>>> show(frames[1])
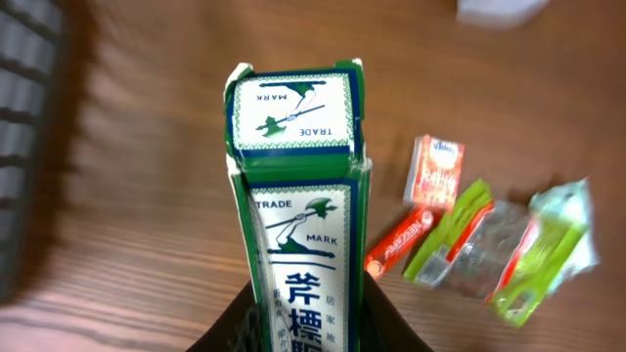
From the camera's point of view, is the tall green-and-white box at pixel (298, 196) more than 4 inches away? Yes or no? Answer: no
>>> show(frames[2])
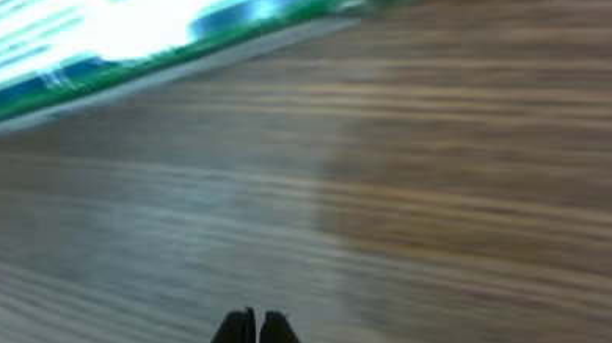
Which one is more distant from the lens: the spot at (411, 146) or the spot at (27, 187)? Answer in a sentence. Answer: Between the spot at (27, 187) and the spot at (411, 146), the one that lies farther from the camera is the spot at (27, 187).
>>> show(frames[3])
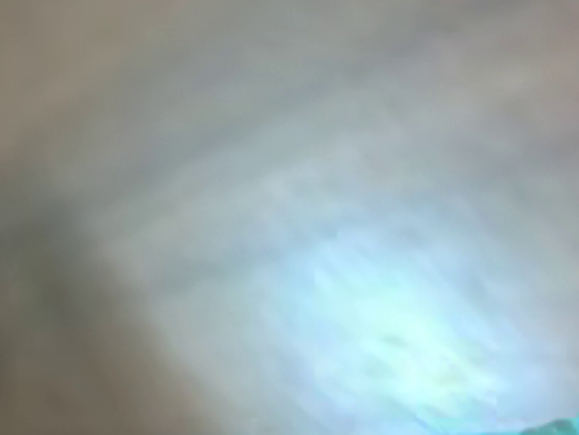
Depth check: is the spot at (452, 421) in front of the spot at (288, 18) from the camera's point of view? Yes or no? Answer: yes
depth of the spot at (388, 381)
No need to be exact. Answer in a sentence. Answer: Looking through the camera, the spot at (388, 381) is about 9 inches away.
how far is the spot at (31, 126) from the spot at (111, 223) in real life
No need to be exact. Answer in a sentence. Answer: As the crow flies, the spot at (111, 223) to the spot at (31, 126) is 3 inches.
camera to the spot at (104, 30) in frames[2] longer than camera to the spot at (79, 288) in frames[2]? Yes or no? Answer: no
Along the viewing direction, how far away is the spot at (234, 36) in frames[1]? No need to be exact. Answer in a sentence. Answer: The spot at (234, 36) in frames[1] is at a depth of 13 inches.
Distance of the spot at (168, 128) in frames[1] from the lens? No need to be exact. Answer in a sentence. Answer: The spot at (168, 128) in frames[1] appears at a camera distance of 13 inches.
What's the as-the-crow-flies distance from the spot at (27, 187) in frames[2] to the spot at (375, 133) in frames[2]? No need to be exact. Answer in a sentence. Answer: The segment joining the spot at (27, 187) in frames[2] and the spot at (375, 133) in frames[2] has a length of 4 inches.
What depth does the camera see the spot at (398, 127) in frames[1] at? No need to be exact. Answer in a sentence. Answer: Along the camera's viewing axis, the spot at (398, 127) in frames[1] is 15 inches out.
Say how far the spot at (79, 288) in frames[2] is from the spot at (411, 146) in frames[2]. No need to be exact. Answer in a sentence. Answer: The estimated distance from the spot at (411, 146) in frames[2] to the spot at (79, 288) in frames[2] is 5 inches.
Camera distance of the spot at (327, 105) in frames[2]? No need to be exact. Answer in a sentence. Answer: The spot at (327, 105) in frames[2] sits 4 inches from the camera.
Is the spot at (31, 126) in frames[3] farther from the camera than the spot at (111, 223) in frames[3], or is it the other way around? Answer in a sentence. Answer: Comparing the spot at (111, 223) in frames[3] and the spot at (31, 126) in frames[3], the more distant object is the spot at (31, 126) in frames[3].
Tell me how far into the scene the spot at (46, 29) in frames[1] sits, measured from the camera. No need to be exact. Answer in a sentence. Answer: From the lens, the spot at (46, 29) in frames[1] is about 11 inches away.
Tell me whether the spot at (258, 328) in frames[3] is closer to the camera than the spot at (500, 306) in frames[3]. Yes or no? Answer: no
